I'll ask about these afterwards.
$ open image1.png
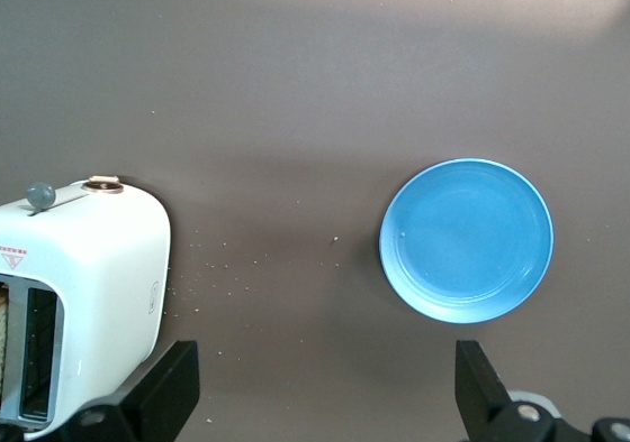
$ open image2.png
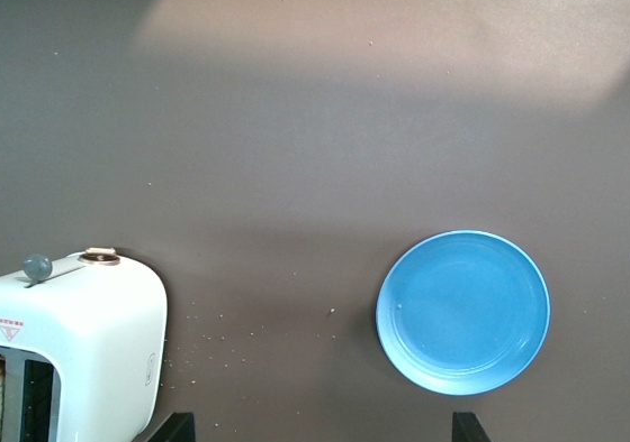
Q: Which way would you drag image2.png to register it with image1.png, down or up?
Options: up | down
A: up
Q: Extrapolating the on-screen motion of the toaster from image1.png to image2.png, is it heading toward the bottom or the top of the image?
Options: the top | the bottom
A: the bottom
